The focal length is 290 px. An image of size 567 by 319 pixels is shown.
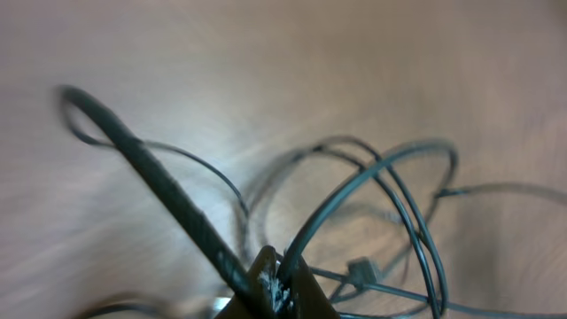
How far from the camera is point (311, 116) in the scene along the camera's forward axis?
331 millimetres

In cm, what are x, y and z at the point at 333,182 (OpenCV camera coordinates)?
(5.4, 2.4, 31.8)

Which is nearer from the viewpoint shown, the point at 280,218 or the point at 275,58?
the point at 280,218

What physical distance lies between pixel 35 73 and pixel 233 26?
0.190 m

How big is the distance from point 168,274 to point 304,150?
0.176m

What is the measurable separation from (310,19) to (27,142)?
324mm

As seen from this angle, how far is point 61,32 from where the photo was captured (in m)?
0.255

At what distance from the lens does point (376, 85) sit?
1.252 feet

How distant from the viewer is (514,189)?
43.1 centimetres

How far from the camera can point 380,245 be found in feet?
1.047

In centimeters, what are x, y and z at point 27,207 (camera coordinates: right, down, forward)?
(-19.4, 3.6, 21.4)

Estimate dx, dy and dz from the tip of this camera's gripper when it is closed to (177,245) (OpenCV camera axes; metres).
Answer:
(-0.090, 0.040, 0.150)

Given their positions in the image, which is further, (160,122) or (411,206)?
(411,206)

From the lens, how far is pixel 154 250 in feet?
0.781

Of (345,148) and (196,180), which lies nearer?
(196,180)

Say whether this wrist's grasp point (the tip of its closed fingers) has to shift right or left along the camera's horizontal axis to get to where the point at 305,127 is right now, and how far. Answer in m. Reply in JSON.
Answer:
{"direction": "right", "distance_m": 0.024}

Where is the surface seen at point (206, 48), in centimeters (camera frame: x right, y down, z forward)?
(-8.2, -11.9, 30.5)

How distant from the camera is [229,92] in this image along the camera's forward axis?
30.1 cm

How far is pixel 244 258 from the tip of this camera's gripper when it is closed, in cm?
18.0

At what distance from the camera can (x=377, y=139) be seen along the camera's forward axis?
358mm

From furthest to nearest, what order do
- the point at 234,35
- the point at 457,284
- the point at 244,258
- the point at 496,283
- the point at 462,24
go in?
1. the point at 462,24
2. the point at 496,283
3. the point at 457,284
4. the point at 234,35
5. the point at 244,258

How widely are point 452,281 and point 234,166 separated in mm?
294

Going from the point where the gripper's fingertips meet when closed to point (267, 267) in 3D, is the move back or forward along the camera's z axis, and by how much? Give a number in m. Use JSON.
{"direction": "back", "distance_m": 0.019}

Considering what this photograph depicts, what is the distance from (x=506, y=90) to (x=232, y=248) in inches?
20.84

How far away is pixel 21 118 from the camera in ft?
0.748

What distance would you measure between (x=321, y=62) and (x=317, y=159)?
12.7 centimetres

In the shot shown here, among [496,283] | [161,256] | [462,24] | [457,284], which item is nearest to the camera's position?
[161,256]
